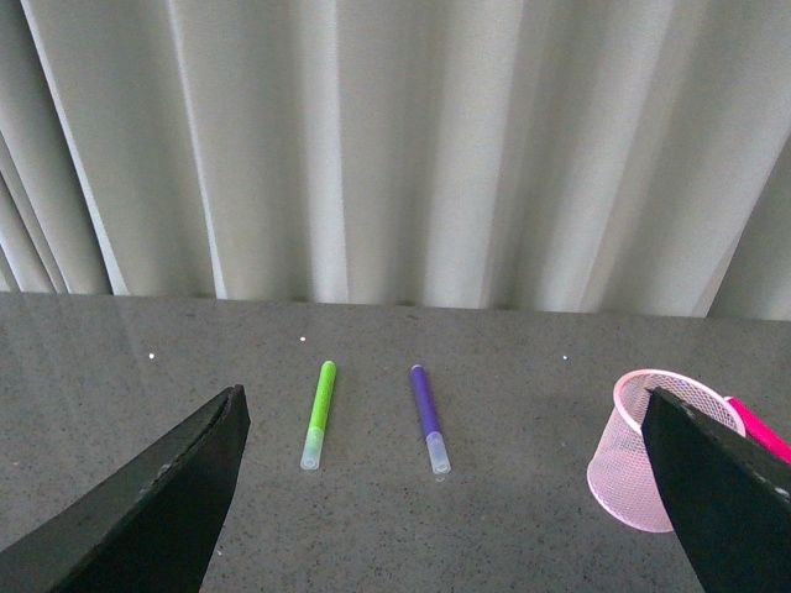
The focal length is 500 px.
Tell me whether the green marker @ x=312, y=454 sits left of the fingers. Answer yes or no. Yes.
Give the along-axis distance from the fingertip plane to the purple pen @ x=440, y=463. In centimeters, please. 22.8
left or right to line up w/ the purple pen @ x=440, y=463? right
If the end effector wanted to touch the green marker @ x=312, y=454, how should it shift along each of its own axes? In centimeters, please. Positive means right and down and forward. (-8.2, 26.3, 23.2)
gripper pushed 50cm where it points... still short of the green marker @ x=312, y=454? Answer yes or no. No.
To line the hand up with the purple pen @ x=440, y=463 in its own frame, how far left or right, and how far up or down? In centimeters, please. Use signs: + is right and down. (3.1, 27.0)
